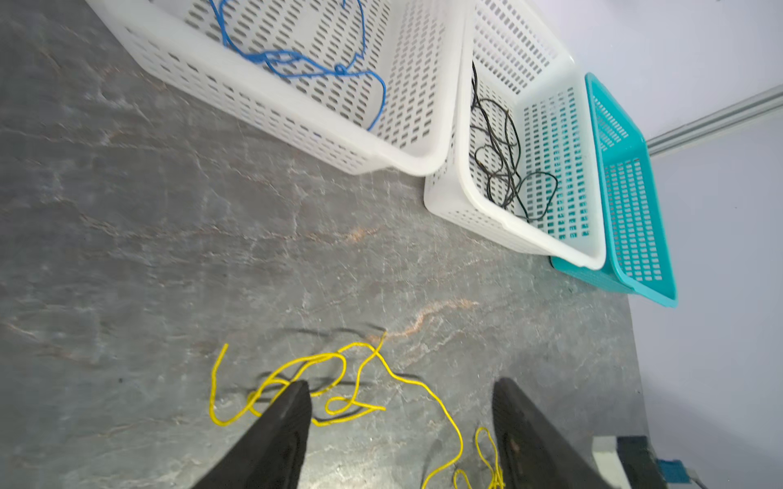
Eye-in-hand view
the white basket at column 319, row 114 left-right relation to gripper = Left
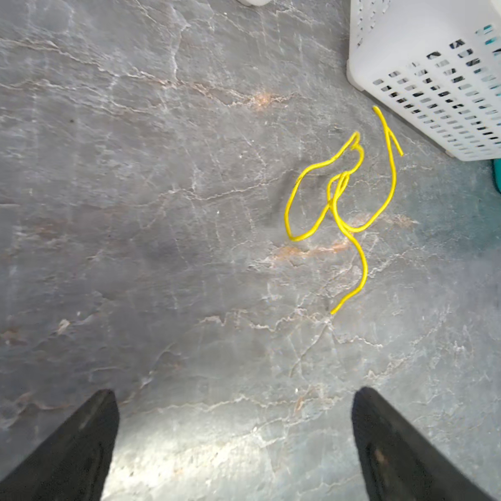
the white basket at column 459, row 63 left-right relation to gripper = Right
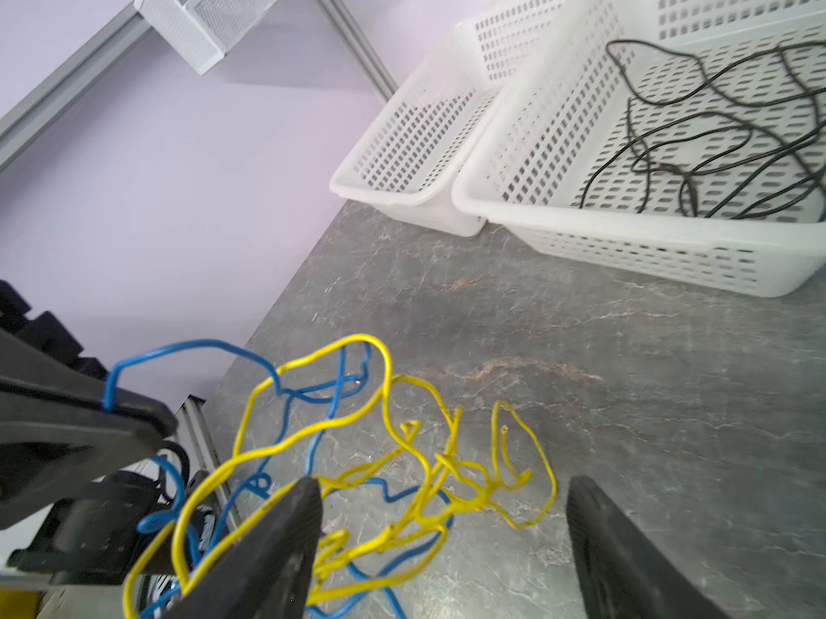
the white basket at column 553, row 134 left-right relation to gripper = Right
